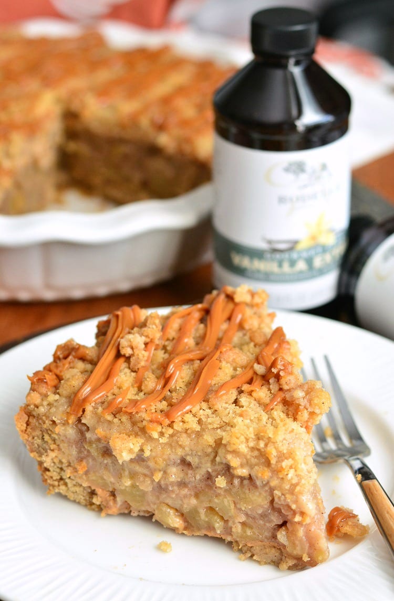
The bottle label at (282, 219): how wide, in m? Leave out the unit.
0.066
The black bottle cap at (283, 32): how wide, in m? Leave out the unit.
0.030
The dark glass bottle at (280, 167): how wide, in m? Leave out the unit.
0.064
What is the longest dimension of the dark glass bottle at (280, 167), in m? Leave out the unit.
0.142
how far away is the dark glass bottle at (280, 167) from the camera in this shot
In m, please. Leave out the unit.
0.553
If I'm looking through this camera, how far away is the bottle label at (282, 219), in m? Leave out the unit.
0.567
